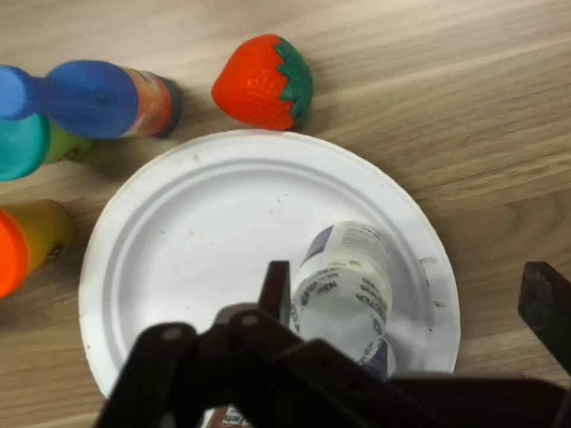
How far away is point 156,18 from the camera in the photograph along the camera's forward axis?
0.246 m

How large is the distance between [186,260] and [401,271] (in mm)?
128

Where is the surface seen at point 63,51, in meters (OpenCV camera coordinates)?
(-0.124, -0.091, 0.259)

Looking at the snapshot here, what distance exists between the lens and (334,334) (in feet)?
0.561

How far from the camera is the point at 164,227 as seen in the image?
26.5 centimetres

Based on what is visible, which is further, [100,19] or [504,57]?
[100,19]

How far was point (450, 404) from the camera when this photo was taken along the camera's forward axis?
0.277 ft

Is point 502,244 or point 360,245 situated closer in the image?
point 360,245

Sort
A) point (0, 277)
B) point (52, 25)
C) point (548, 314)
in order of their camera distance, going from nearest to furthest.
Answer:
1. point (548, 314)
2. point (0, 277)
3. point (52, 25)

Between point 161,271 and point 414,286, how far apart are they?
151 mm

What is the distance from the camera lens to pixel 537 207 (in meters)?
0.230

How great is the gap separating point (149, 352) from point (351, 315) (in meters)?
0.087

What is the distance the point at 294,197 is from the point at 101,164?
4.57 inches

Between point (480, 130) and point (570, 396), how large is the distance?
0.181 metres

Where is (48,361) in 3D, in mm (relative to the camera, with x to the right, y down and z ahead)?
(-154, 97, 301)

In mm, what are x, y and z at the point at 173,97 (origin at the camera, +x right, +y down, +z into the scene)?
(-60, -63, 242)

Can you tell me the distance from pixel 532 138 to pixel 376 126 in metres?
0.084

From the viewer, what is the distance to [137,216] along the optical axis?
252 mm

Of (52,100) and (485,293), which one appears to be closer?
(52,100)

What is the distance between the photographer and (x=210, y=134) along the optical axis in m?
0.253

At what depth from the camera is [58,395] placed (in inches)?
12.02

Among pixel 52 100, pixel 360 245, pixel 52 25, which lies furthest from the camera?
pixel 52 25

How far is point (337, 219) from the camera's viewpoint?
0.807 ft
